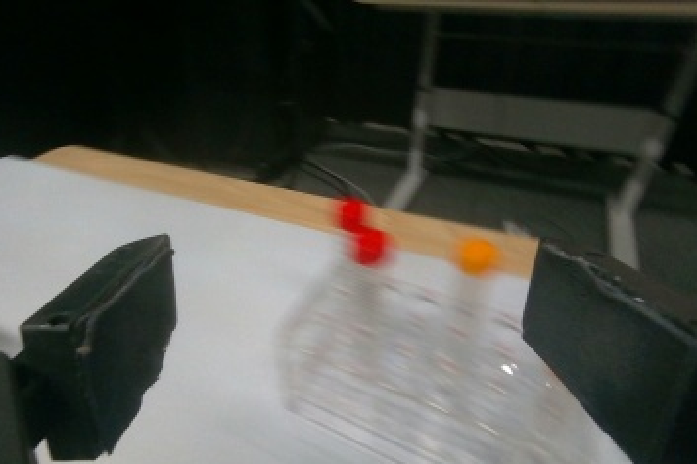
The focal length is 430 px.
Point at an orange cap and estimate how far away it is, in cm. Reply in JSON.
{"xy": [478, 251], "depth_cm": 21.4}
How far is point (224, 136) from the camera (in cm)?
167.6
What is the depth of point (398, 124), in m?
2.214
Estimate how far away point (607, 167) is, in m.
1.844
